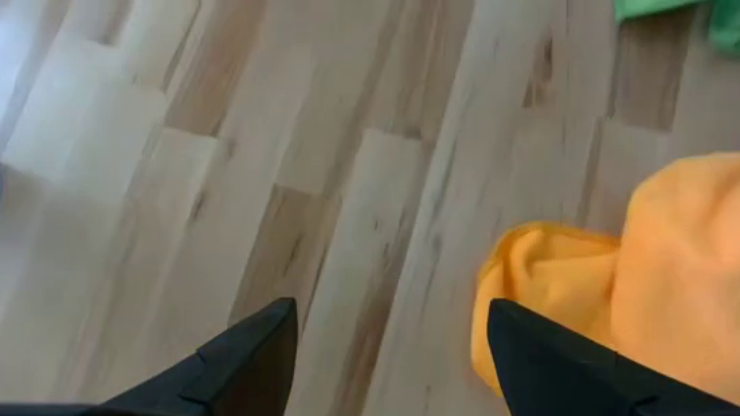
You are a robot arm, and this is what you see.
If the orange cloth at pixel <670, 294> had to be moved to sit on the centre marker, should it go left or right? Answer: left
To tow the orange cloth at pixel <670, 294> further from the centre of the photo, which side of it should the rope be tied to, right or left? Answer: right
